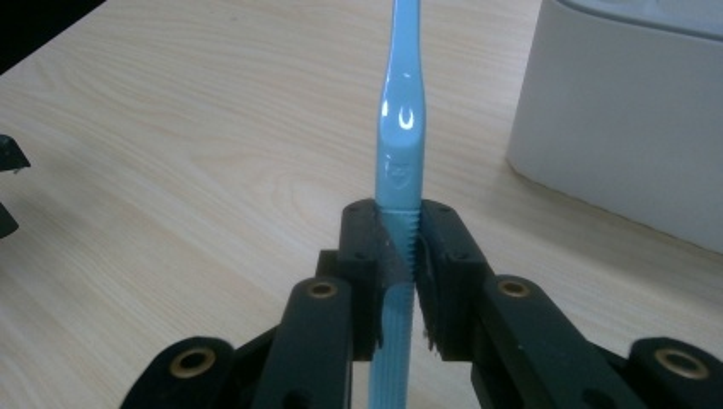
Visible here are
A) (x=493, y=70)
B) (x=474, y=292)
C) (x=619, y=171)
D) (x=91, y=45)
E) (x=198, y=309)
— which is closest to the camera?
(x=474, y=292)

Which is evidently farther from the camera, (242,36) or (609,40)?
(242,36)

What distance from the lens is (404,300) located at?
0.088 metres

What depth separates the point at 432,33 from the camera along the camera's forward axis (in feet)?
1.004

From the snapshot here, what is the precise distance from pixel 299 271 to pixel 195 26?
297 millimetres

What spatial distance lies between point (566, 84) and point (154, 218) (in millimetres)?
261

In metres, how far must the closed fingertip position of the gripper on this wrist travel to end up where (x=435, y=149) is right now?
0.147

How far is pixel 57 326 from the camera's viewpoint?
0.228 m

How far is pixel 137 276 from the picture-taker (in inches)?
9.30

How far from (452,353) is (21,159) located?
30.7cm

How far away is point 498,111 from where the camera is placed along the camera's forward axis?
25.4 centimetres

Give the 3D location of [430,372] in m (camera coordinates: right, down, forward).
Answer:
(0.034, 0.082, 0.181)

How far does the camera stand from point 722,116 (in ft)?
0.440

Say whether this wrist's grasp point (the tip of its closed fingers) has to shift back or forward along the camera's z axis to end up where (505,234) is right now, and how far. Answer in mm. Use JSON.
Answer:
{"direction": "forward", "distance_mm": 97}

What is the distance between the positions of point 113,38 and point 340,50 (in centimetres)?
25.6

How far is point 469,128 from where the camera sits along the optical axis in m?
0.251

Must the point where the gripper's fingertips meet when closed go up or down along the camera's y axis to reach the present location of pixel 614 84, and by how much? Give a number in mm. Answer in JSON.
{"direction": "up", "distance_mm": 54}

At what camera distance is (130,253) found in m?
0.247

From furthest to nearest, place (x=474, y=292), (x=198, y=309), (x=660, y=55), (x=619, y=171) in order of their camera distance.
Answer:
1. (x=198, y=309)
2. (x=619, y=171)
3. (x=660, y=55)
4. (x=474, y=292)

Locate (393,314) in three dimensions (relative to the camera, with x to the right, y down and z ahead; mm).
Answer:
(8, 27, 89)

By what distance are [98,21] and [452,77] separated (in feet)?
1.310

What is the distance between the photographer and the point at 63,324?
0.228 m

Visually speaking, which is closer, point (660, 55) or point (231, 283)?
point (660, 55)

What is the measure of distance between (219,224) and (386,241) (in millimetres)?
187

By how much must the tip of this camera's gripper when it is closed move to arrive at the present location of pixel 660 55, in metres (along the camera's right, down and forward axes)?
(0.095, -0.058, 0.015)

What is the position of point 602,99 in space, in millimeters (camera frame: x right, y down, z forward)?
(101, -44, 154)
